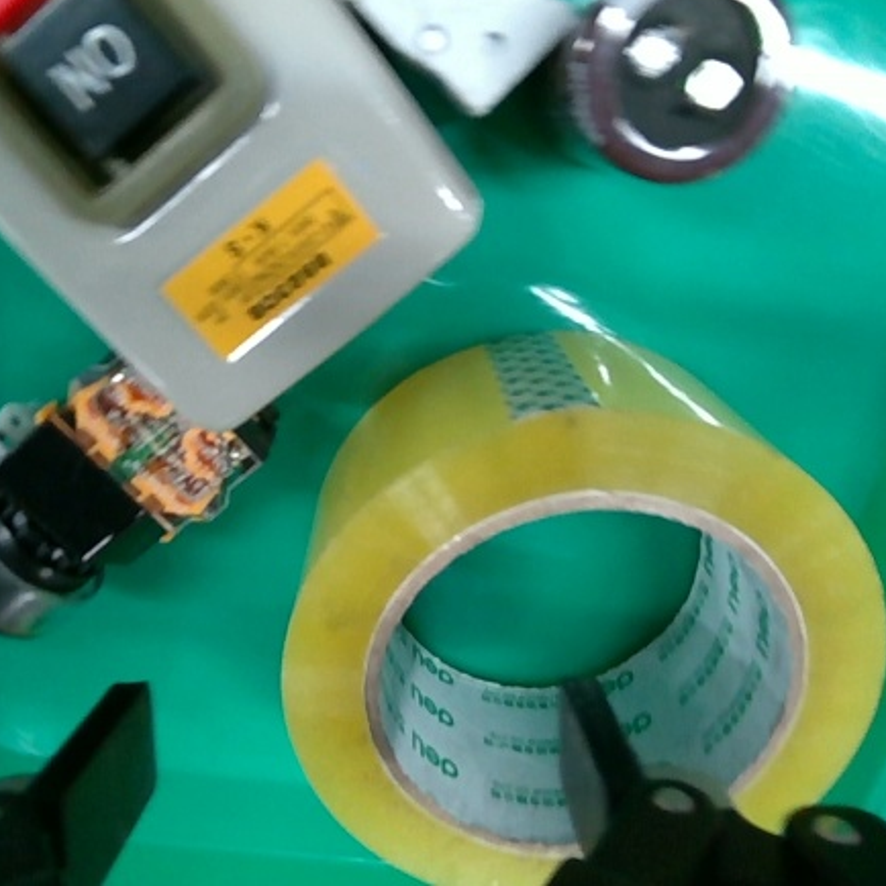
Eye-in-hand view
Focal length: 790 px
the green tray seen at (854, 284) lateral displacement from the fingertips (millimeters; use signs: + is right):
105
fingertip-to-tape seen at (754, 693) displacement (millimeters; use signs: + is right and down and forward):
[80, -5, -5]
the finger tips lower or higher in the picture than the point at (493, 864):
higher
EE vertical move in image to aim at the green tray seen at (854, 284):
up
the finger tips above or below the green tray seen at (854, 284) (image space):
below
